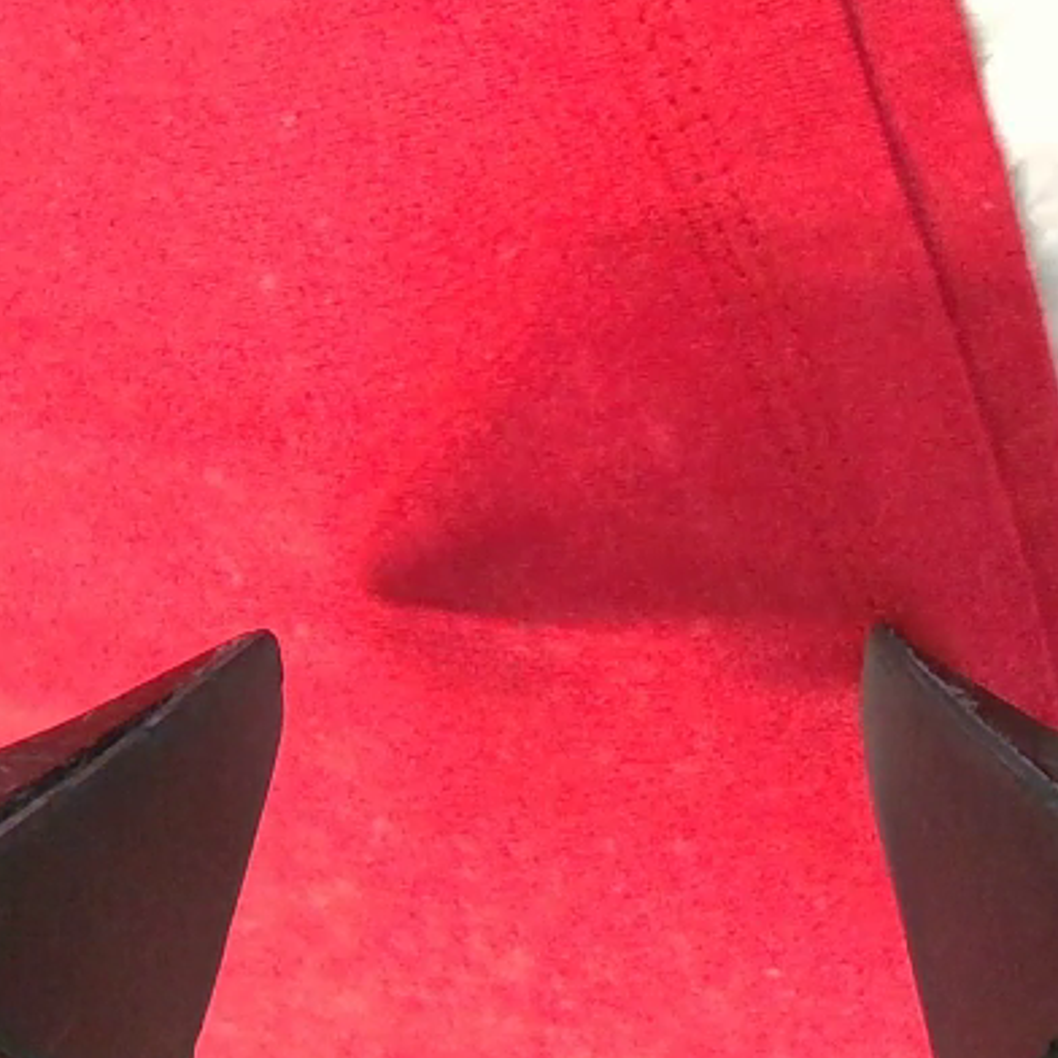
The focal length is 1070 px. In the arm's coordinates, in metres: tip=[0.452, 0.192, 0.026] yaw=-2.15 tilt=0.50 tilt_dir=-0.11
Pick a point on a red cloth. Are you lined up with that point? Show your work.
Red cloth: pixel (489, 290)
Going straight down, the gripper lands at: (583, 627)
Offset right in the image ≈ -0.012 m
Offset up in the image ≈ 0.049 m
Image right, in the arm's axes = (cos(yaw), sin(yaw)) = (cos(-2.15), sin(-2.15)) = (-0.547, -0.837)
Image up, in the arm's axes = (-sin(yaw), cos(yaw)) = (0.837, -0.547)
Move = offset right × image right + offset up × image up = -0.012 × (-0.547, -0.837) + 0.049 × (0.837, -0.547) = (0.048, -0.017) m
Target = tip + move = (0.452, 0.192) + (0.048, -0.017) = (0.500, 0.175) m
Distance to move = √(0.048² + (-0.017)²) = 0.051 m
Lined up (within 0.02 m)? 0.051 ≥ 0.02, so no
